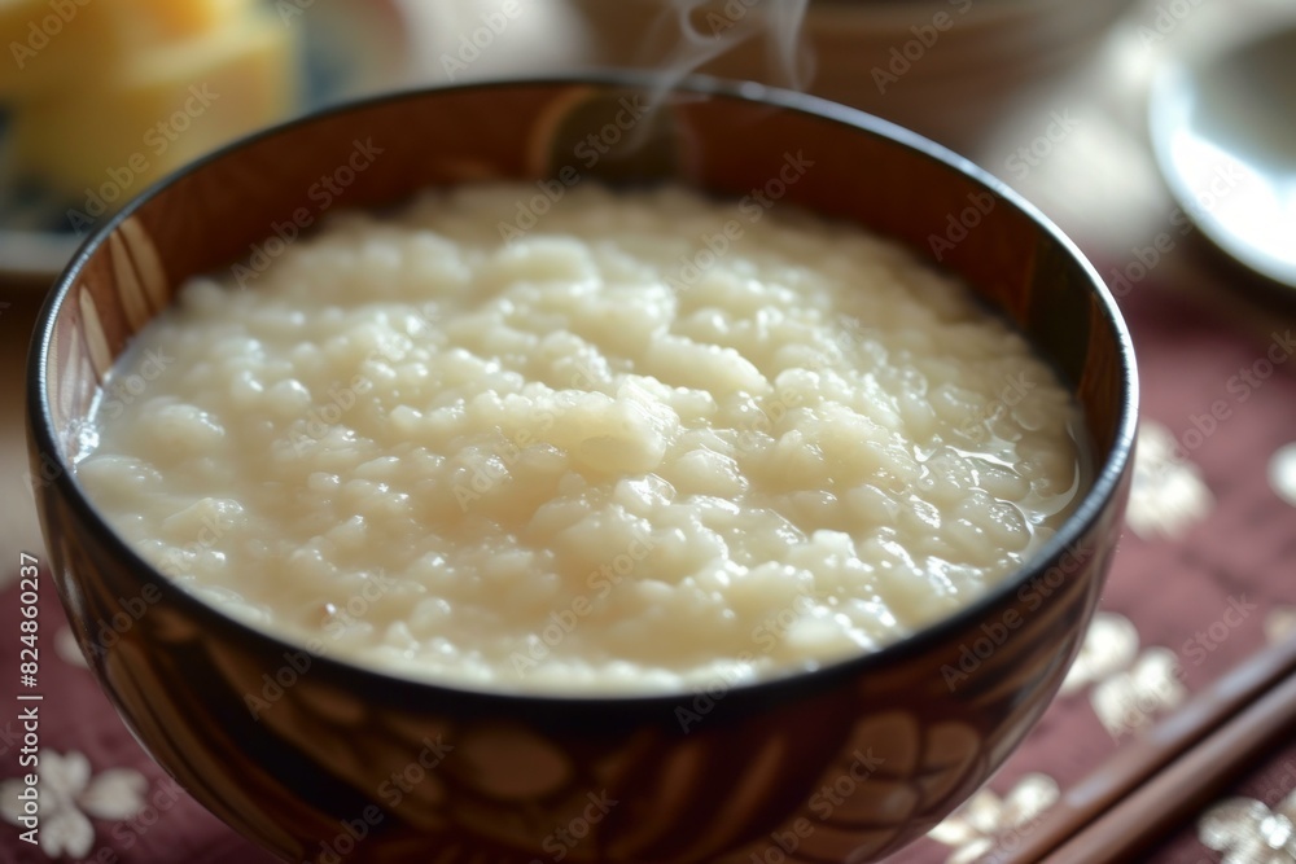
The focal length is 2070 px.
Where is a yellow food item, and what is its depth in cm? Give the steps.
Pixel: (158, 106)
Endpoints: (23, 169), (290, 47)
Size in the image = sqrt((290 - 23)^2 + (169 - 47)^2) = 294 px
Physical size: about 5.0 cm
Distance = focal length * physical size / size in the image = 2070 * 5.0 / 294 = 35.2 cm
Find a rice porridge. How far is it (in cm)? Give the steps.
Pixel: (582, 442)
Endpoints: (92, 442), (1080, 450)
Size in the image = sqrt((1080 - 92)^2 + (450 - 442)^2) = 988 px
Physical size: about 12.0 cm
Distance = focal length * physical size / size in the image = 2070 * 12.0 / 988 = 25.1 cm
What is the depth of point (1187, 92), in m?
0.38
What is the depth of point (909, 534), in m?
0.24
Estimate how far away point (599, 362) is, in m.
0.27
